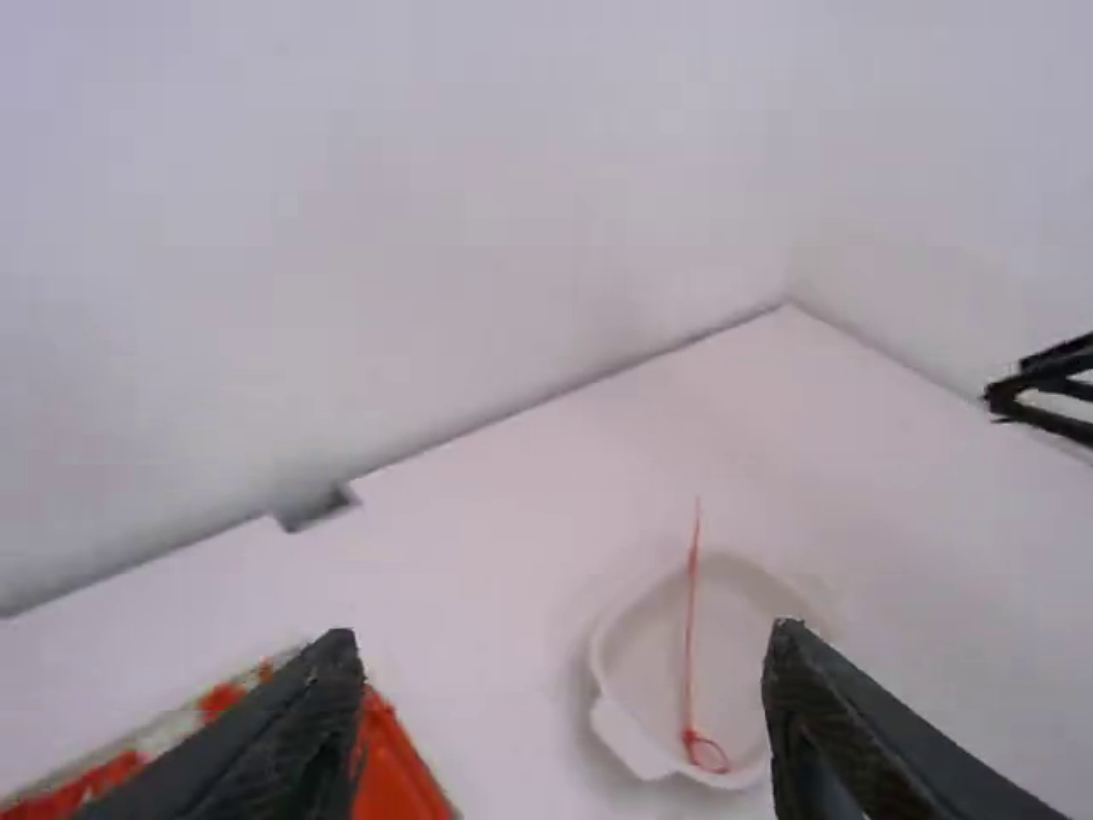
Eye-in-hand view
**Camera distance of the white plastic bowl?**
49.9 cm

